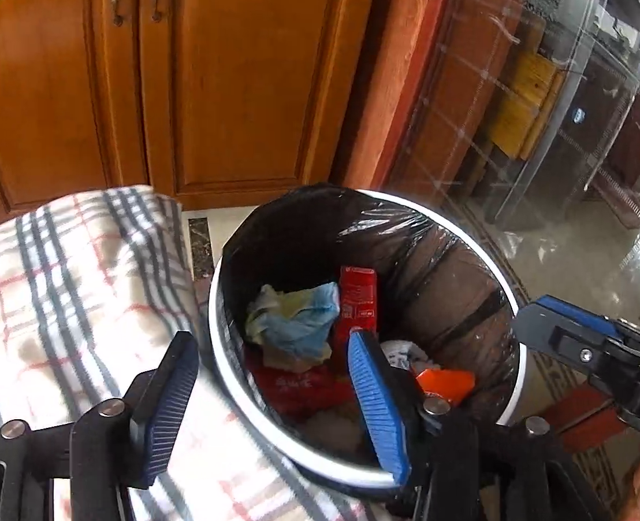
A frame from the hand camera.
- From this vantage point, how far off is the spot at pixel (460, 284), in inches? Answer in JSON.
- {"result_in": 10.6}
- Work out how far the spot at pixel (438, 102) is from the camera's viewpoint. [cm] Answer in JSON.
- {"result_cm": 59.2}
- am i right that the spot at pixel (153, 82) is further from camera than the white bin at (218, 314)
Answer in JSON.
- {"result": true}
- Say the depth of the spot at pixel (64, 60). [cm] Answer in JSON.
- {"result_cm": 46.5}
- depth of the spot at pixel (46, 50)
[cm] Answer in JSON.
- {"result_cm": 43.3}
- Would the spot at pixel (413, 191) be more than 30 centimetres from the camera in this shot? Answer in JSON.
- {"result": true}
